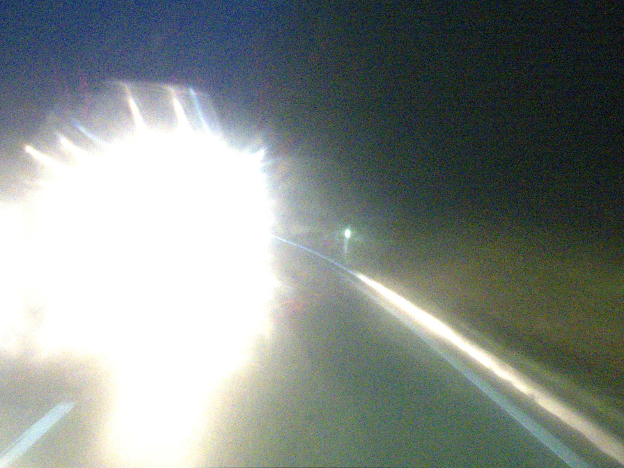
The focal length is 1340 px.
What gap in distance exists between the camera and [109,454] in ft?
27.8

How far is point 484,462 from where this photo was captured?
27.2 ft

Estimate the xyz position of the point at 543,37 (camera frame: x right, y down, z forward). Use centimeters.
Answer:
(651, -550, 3757)

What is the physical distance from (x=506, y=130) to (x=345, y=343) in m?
25.7

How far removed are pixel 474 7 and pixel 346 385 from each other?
2597cm

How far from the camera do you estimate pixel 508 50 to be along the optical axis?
119ft

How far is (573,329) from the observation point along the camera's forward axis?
17097 mm

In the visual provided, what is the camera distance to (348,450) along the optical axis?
8.60 m

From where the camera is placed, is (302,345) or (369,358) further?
(302,345)

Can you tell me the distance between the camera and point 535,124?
36412 millimetres

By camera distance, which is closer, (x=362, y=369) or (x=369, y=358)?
(x=362, y=369)

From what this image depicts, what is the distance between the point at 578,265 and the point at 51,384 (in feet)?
37.8

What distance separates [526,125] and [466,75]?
25.5 feet

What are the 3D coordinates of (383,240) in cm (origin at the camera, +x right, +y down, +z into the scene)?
(244, 21, 4555)

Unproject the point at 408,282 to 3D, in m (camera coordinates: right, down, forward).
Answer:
(1.94, 0.96, 26.87)

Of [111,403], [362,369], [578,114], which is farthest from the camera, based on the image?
[578,114]

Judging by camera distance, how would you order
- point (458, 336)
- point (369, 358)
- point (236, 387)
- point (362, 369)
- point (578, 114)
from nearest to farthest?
1. point (236, 387)
2. point (362, 369)
3. point (369, 358)
4. point (458, 336)
5. point (578, 114)

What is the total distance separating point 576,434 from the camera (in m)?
9.48

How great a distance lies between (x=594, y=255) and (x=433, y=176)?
29.7 metres

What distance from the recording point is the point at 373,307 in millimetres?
21299

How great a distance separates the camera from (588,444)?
888 centimetres

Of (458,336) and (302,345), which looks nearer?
(302,345)

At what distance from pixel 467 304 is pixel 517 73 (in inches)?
666
